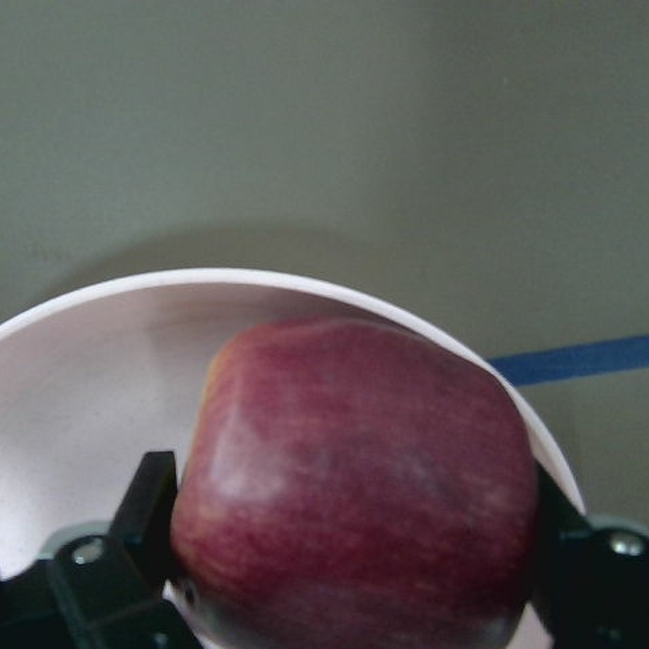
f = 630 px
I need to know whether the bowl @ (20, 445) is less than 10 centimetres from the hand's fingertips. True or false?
True

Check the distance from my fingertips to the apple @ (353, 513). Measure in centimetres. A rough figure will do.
5

